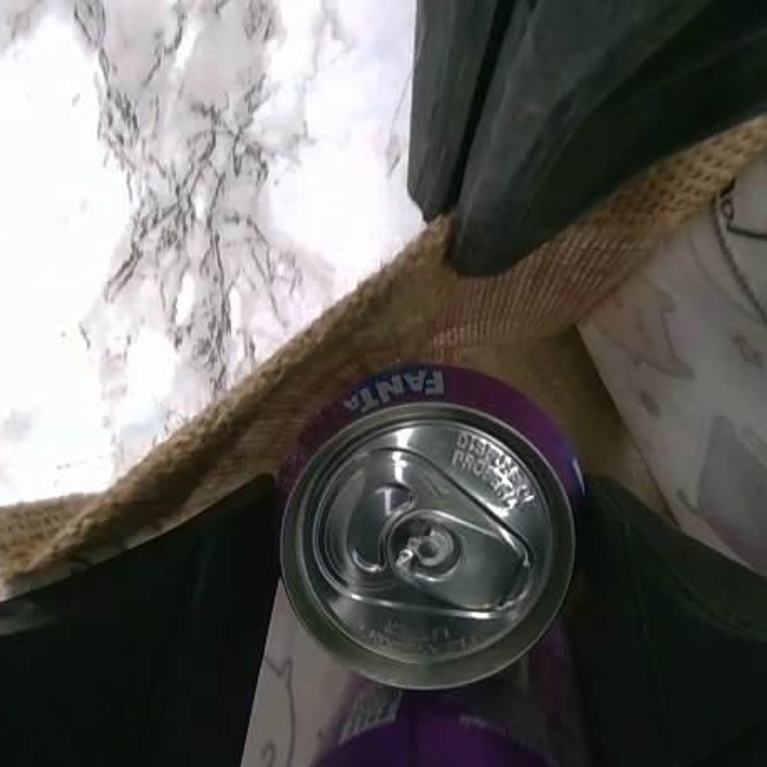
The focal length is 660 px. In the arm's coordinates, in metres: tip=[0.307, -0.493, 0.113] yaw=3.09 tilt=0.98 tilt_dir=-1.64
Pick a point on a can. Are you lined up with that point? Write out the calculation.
Can: at (431, 486)
Going straight down, the gripper lands at: (433, 492)
Gap right in the picture ≈ 0.000 m
Gap up in the picture ≈ 0.001 m
Picture right, in the arm's axes = (cos(yaw), sin(yaw)) = (cos(3.09), sin(3.09)) = (-0.999, 0.052)
Picture up, in the arm's axes = (-sin(yaw), cos(yaw)) = (-0.052, -0.999)
Move = gap right * picture right + gap up * picture up = 0.000 * (-0.999, 0.052) + 0.001 * (-0.052, -0.999) = (0.000, -0.001) m
New position = tip + move = (0.307, -0.493) + (0.000, -0.001) = (0.307, -0.494) m
Distance to move = sqrt(0.000^2 + (-0.001)^2) = 0.001 m
Lined up (within 0.02 m)? 0.001 < 0.02, so yes
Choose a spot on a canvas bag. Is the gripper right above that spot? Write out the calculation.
Canvas bag: at (538, 347)
Going straight down, the gripper lands at: (433, 492)
Gap right in the picture ≈ 0.036 m
Gap up in the picture ≈ 0.048 m
Picture right, in the arm's axes = (cos(yaw), sin(yaw)) = (cos(3.09), sin(3.09)) = (-0.999, 0.052)
Picture up, in the arm's axes = (-sin(yaw), cos(yaw)) = (-0.052, -0.999)
Move = gap right * picture right + gap up * picture up = 0.036 * (-0.999, 0.052) + 0.048 * (-0.052, -0.999) = (-0.038, -0.046) m
New position = tip + move = (0.307, -0.493) + (-0.038, -0.046) = (0.269, -0.539) m
Distance to move = sqrt((-0.038)^2 + (-0.046)^2) = 0.060 m
Lined up (within 0.02 m)? 0.060 >= 0.02, so no
